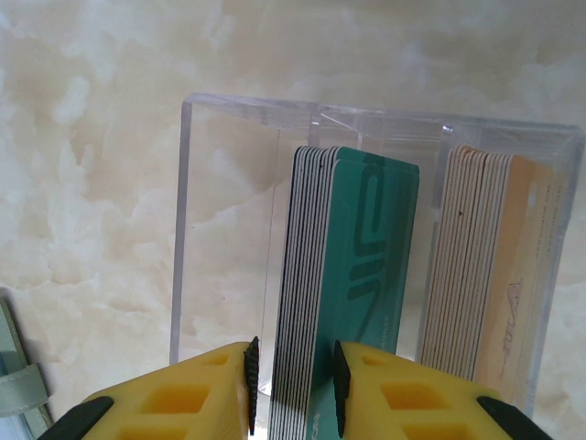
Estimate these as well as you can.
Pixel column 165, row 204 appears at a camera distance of 16.8 centimeters.
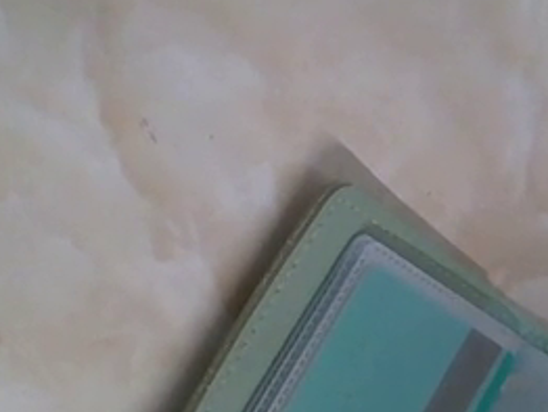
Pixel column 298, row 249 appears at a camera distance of 16.0 centimeters.
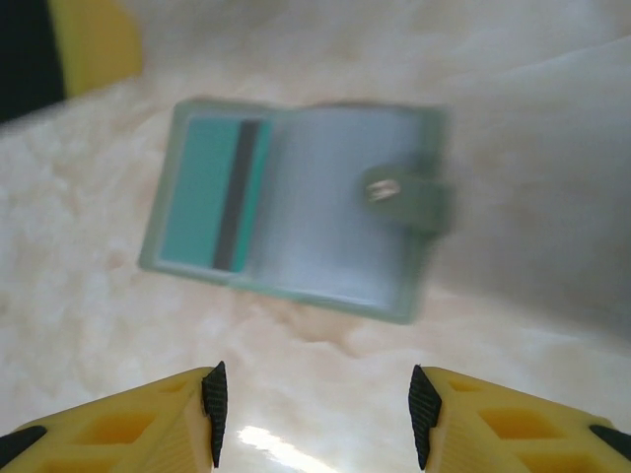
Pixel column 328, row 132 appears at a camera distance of 20.9 centimeters.
